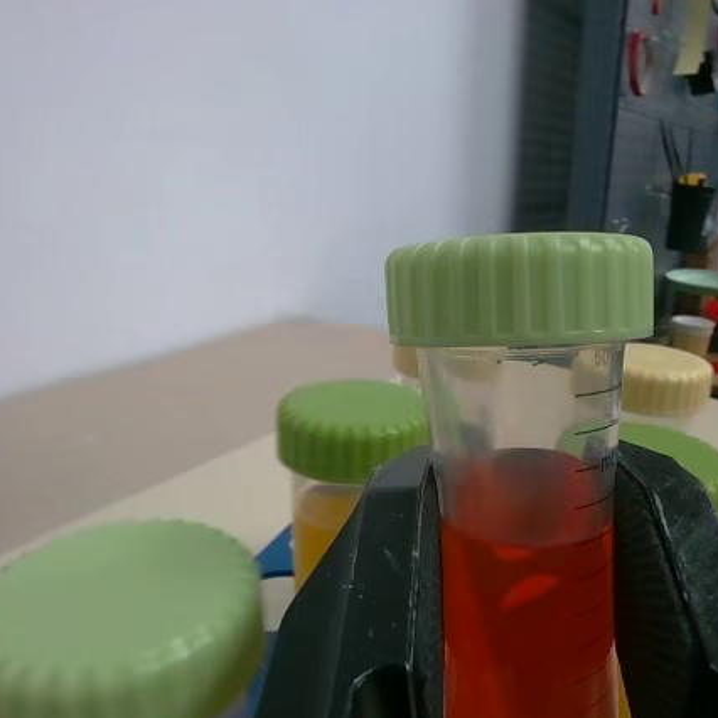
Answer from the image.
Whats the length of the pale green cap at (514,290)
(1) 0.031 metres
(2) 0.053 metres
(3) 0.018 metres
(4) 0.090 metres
1
